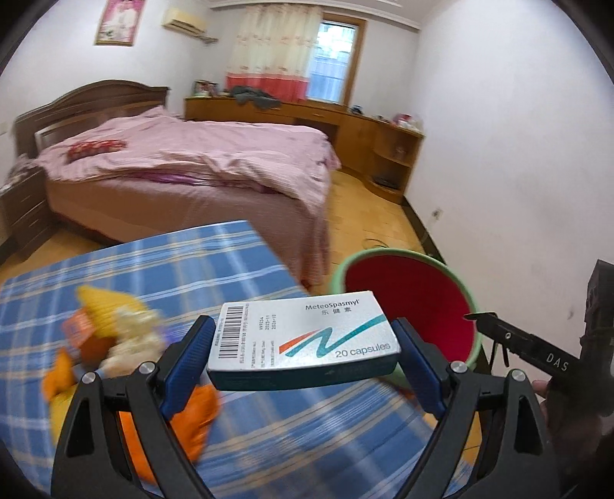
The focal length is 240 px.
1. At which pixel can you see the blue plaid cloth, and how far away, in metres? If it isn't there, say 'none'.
[238, 265], 0.33 metres
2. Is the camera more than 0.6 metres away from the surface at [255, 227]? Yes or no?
Yes.
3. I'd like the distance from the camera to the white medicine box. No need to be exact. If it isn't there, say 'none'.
0.10 metres.
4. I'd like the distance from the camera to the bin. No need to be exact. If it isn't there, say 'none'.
0.41 metres.
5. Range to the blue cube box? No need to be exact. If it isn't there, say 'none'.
none
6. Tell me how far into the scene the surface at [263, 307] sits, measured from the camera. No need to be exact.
0.11 metres.
